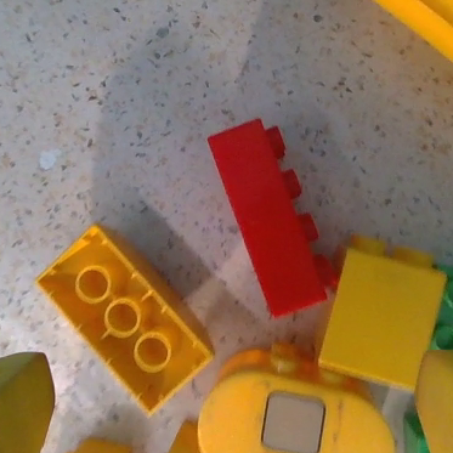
To switch this shot from landscape to portrait, suppose you rotate it a quarter turn to the right, clockwise. Would the red lego at (293, 276) then sit below or above the yellow brick at (377, 334)? above
After rotating this photo by 360 degrees, is the red lego at (293, 276) to the left or right of the yellow brick at (377, 334)? left
